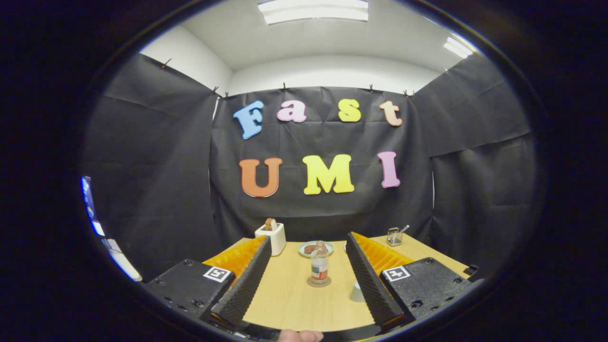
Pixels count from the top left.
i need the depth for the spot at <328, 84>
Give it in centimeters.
Close to 130.4 centimeters.
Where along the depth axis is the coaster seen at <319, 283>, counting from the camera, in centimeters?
Approximately 46.2 centimeters.
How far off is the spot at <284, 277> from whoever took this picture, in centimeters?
It's about 51.9 centimeters away.
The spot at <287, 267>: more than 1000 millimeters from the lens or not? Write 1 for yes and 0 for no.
0
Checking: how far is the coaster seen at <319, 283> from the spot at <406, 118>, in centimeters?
Roughly 154.0 centimeters in a straight line.
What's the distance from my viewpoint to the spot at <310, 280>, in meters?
Its depth is about 0.490 meters.
